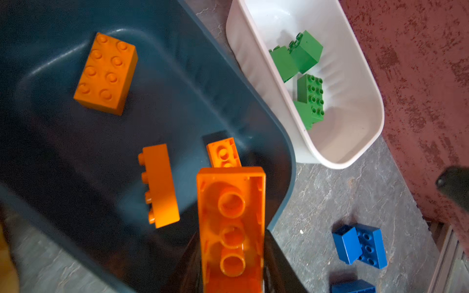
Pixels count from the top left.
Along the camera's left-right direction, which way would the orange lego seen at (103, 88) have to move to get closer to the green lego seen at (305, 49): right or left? right
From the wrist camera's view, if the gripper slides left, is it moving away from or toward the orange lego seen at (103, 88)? toward
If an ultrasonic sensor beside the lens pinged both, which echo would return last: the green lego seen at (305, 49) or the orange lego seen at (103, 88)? the green lego
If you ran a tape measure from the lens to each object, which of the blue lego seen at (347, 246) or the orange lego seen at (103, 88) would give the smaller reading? the orange lego
